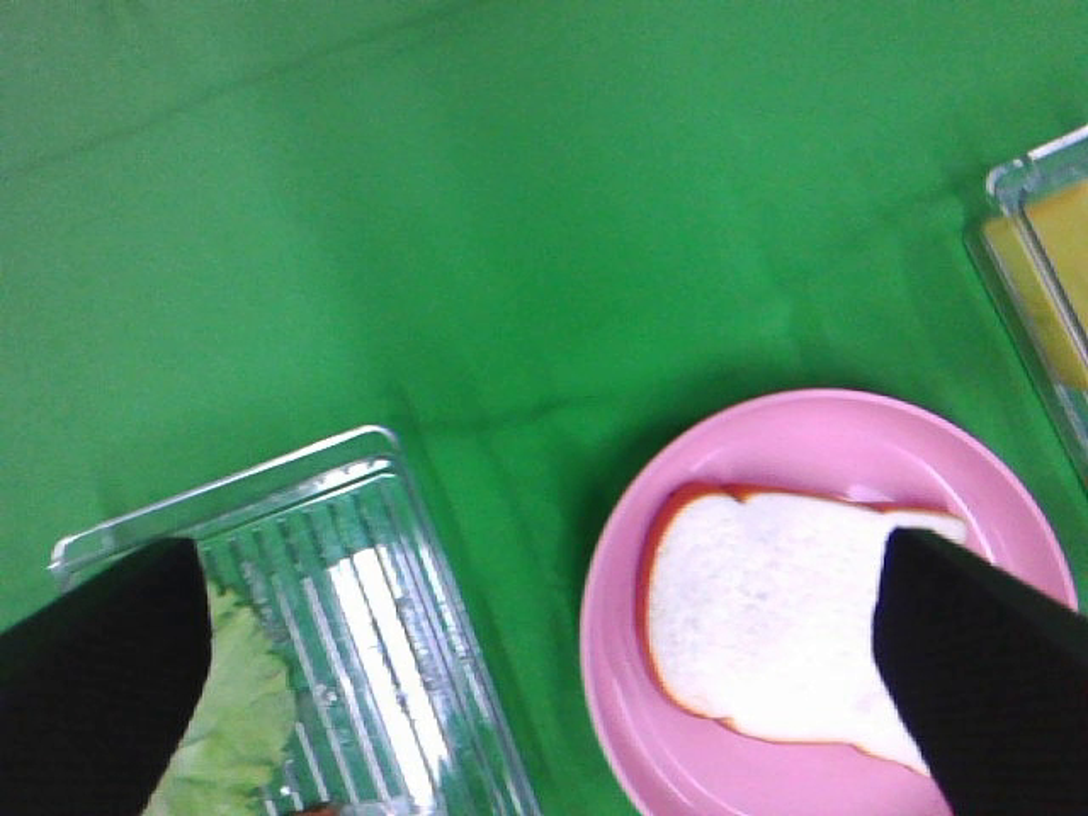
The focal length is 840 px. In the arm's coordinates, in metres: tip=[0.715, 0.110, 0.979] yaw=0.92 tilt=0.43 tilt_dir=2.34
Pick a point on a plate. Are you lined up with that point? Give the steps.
Plate: at (859, 446)
Where the gripper would land: (489, 479)
Offset right in the image: about 0.161 m
Offset up in the image: about 0.017 m
Image right, in the arm's axes = (cos(yaw), sin(yaw)) = (cos(0.92), sin(0.92)) = (0.606, 0.796)
Image up, in the arm's axes = (-sin(yaw), cos(yaw)) = (-0.796, 0.606)
Move = offset right * image right + offset up * image up = 0.161 * (0.606, 0.796) + 0.017 * (-0.796, 0.606) = (0.084, 0.138) m
New position = tip + move = (0.715, 0.110) + (0.084, 0.138) = (0.799, 0.248) m
Length of the move = sqrt(0.084^2 + 0.138^2) = 0.162 m
Lined up (within 0.02 m)? 0.162 >= 0.02, so no
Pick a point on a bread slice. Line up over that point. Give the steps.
Bread slice: at (760, 578)
Where the gripper would land: (489, 479)
Offset right in the image: about 0.112 m
Offset up in the image: about -0.038 m
Image right, in the arm's axes = (cos(yaw), sin(yaw)) = (cos(0.92), sin(0.92)) = (0.606, 0.796)
Image up, in the arm's axes = (-sin(yaw), cos(yaw)) = (-0.796, 0.606)
Move = offset right * image right + offset up * image up = 0.112 * (0.606, 0.796) + (-0.038) * (-0.796, 0.606) = (0.098, 0.066) m
New position = tip + move = (0.715, 0.110) + (0.098, 0.066) = (0.813, 0.176) m
Length of the move = sqrt(0.098^2 + 0.066^2) = 0.118 m
Already lined up (within 0.02 m)? 0.118 >= 0.02, so no
